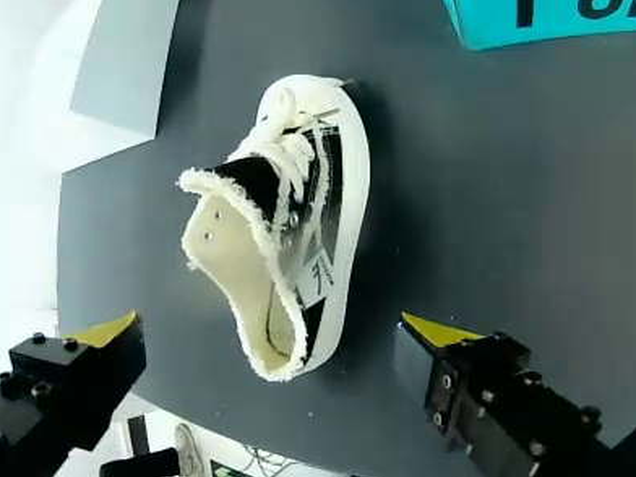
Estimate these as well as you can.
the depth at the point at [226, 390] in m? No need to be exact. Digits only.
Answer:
0.35
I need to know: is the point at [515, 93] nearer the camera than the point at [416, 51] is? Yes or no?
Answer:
Yes.
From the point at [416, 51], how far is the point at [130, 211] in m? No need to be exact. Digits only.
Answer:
0.43
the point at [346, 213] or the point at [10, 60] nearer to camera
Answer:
point at [346, 213]
